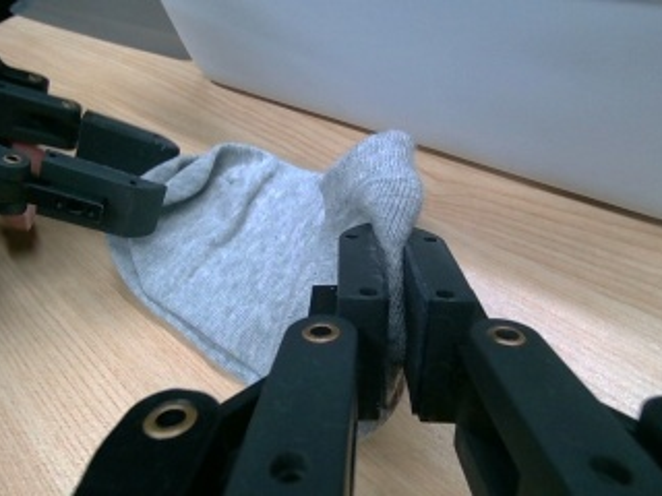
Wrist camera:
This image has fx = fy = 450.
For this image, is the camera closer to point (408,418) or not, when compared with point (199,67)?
yep
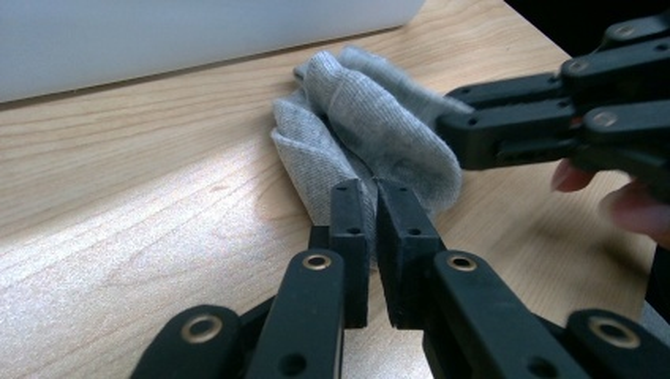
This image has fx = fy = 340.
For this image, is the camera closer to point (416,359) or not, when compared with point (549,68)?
yep
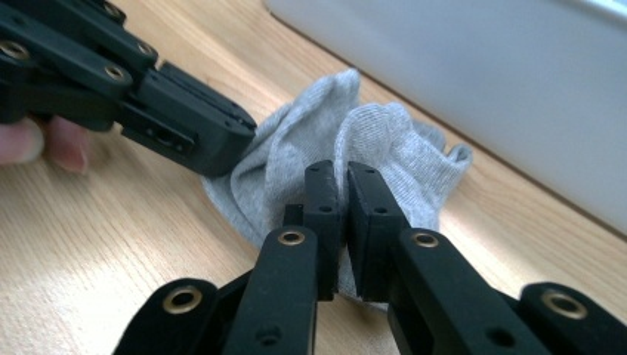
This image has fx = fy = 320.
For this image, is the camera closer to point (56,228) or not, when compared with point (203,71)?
yep
